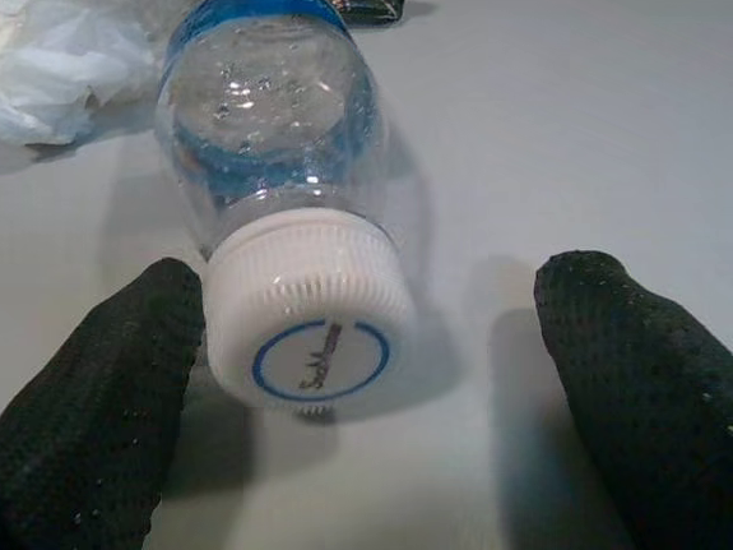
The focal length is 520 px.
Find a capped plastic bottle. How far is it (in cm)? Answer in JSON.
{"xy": [279, 232], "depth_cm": 7.0}
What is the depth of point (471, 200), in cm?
13.9
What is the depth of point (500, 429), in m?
0.09
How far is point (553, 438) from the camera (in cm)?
9.2
